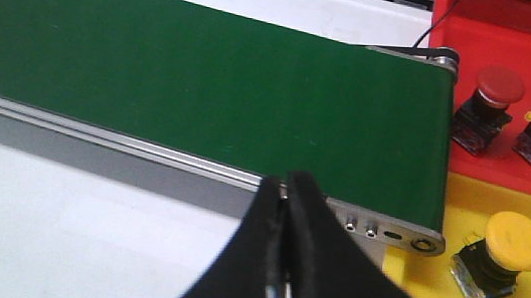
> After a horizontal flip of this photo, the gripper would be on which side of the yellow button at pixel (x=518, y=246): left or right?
right
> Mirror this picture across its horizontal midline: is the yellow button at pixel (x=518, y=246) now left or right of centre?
right
